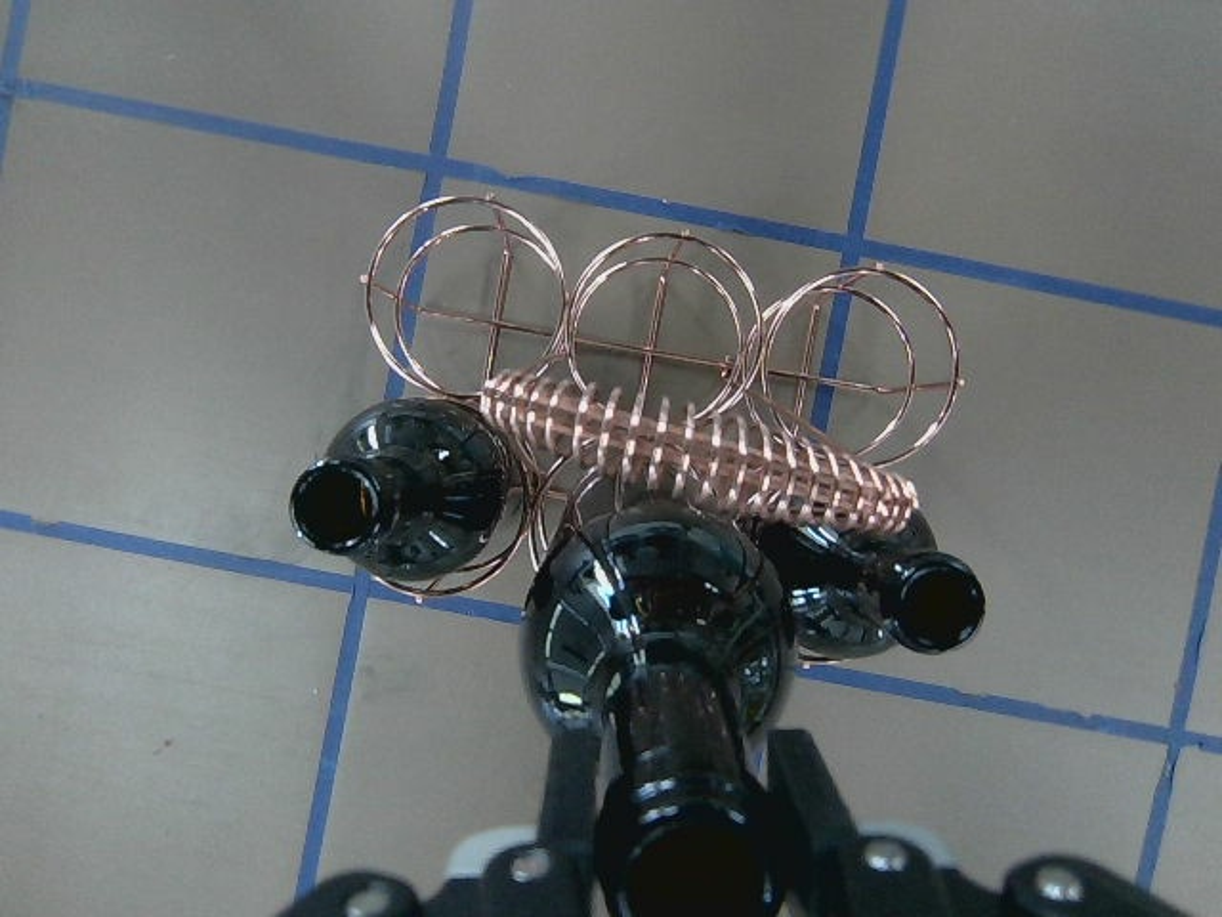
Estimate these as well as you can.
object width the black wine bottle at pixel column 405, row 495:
7 cm
